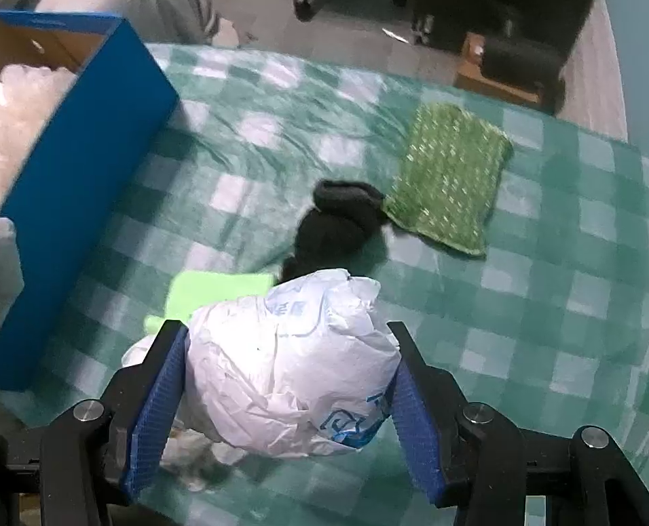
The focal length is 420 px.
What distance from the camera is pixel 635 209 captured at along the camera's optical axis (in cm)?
27.5

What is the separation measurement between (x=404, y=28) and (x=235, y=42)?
0.562 m

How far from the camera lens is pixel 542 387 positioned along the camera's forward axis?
257mm

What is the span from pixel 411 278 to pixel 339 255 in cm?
5.6

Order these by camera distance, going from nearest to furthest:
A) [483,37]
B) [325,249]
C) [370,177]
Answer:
[325,249] → [370,177] → [483,37]

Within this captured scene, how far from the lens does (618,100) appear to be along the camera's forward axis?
63.1 cm

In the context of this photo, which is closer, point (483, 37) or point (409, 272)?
point (409, 272)

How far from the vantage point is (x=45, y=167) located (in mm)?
235

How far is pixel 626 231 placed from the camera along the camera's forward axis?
0.272m

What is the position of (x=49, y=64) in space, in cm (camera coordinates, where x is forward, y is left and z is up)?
(36.4, 31.2, 22.4)

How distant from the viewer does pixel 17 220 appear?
22.8 centimetres

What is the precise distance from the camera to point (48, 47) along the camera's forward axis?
0.322m

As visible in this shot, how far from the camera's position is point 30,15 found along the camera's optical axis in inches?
10.55

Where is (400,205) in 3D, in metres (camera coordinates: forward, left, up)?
(0.282, -0.052, 0.039)

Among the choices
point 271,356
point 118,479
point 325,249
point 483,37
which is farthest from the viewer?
point 483,37

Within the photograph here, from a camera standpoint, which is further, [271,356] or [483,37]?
[483,37]

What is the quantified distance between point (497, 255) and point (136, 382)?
0.261 metres

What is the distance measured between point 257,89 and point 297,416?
1.012 feet

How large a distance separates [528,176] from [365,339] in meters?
0.255

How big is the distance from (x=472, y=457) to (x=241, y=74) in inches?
14.08

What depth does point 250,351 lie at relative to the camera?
0.344 ft

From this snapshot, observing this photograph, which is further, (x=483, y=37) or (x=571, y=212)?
(x=483, y=37)

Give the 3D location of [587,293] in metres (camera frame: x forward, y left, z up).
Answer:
(0.267, -0.196, -0.027)
